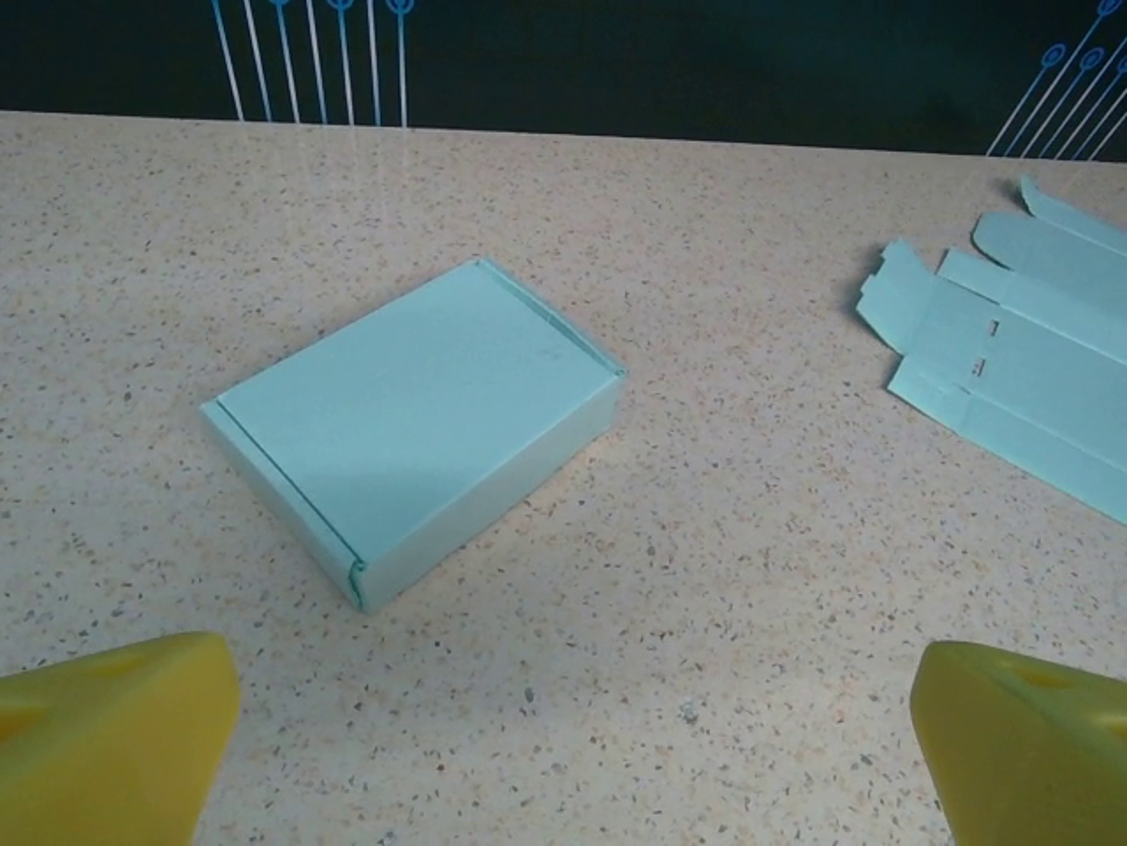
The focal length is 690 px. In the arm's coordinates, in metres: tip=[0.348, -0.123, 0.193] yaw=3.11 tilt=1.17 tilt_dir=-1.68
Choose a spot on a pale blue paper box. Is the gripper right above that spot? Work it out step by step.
Pale blue paper box: pixel (405, 430)
Spot straight below the gripper: below the picture
Error right in the picture ≈ -0.048 m
Error up in the picture ≈ 0.144 m
Picture right, in the arm's axes = (cos(yaw), sin(yaw)) = (cos(3.11), sin(3.11)) = (-1.000, 0.032)
Picture up, in the arm's axes = (-sin(yaw), cos(yaw)) = (-0.032, -1.000)
Move = error right × picture right + error up × picture up = -0.048 × (-1.000, 0.032) + 0.144 × (-0.032, -1.000) = (0.043, -0.146) m
Target = tip + move = (0.348, -0.123) + (0.043, -0.146) = (0.391, -0.269) m
Distance to move = √(0.043² + (-0.146)²) = 0.152 m
Lined up (within 0.02 m)? 0.152 ≥ 0.02, so no
